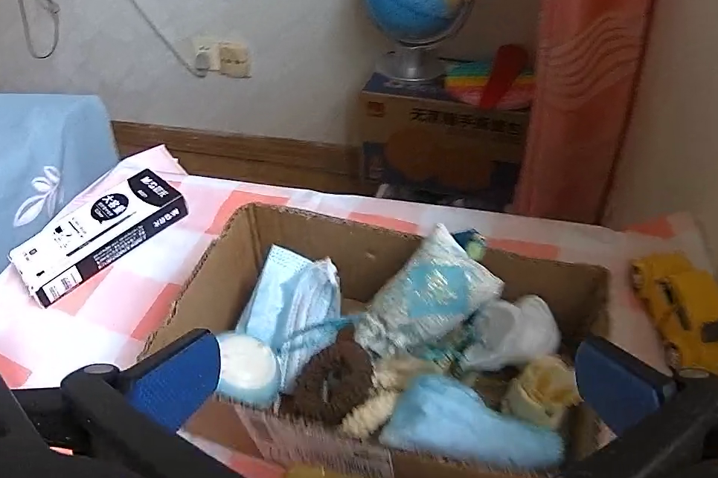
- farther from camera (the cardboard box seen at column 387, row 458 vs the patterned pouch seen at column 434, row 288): The patterned pouch.
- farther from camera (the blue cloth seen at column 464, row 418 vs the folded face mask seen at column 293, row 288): The folded face mask.
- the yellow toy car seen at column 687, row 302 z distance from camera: 0.323 m.
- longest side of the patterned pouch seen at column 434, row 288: 0.073 m.
